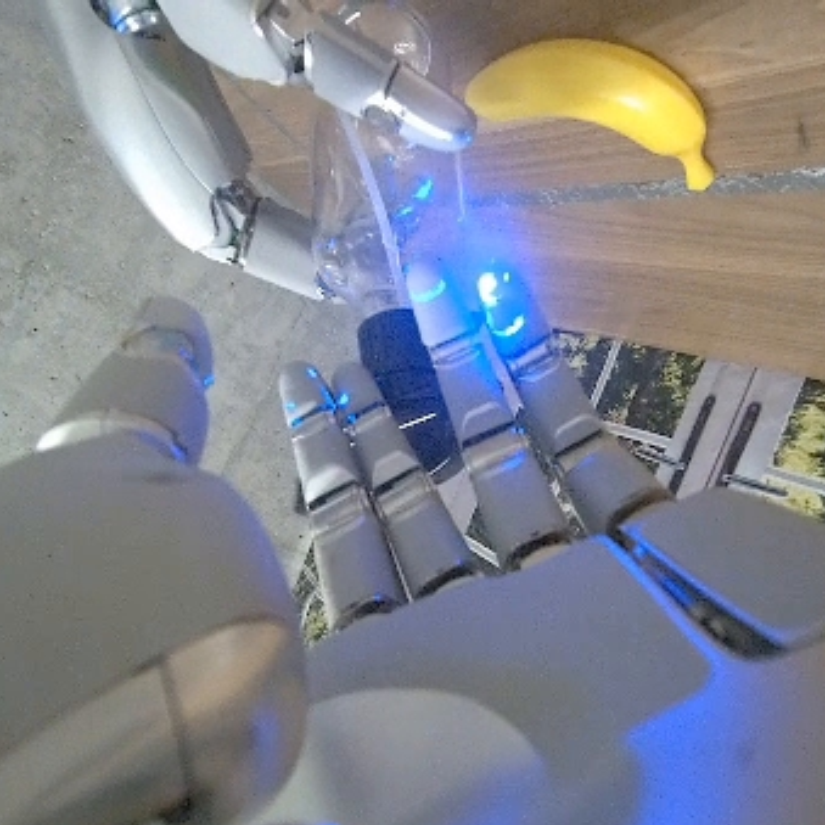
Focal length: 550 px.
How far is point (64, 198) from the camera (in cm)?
69.3
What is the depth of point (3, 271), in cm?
67.5
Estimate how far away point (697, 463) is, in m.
0.568
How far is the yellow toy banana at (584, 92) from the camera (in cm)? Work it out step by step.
True size ~ 13.0 cm
Endpoints: (493, 62), (706, 133)
Apparent size = sqrt((706 - 493)**2 + (133 - 62)**2) = 225 px
Distance from the camera = focal length * true size / apparent size = 550 * 13.0 / 225 = 31.8 cm
